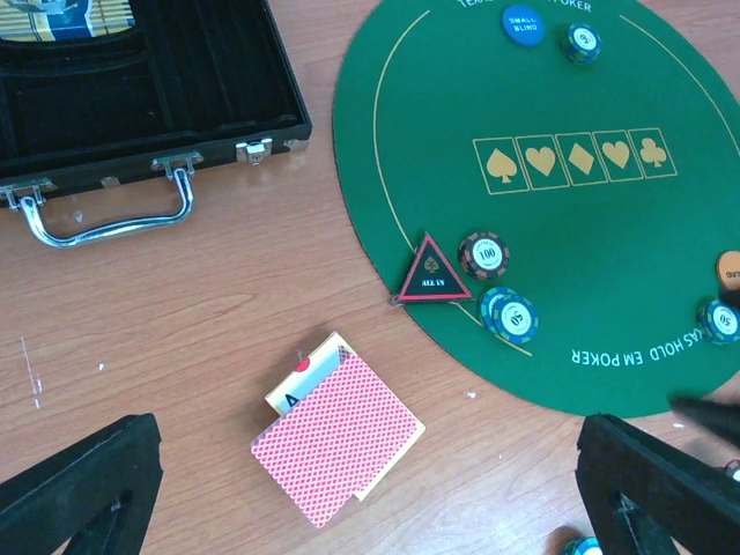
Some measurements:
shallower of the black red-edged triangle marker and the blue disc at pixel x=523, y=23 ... black red-edged triangle marker
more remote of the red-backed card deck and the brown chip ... brown chip
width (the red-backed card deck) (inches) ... 4
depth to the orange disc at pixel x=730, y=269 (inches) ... 17
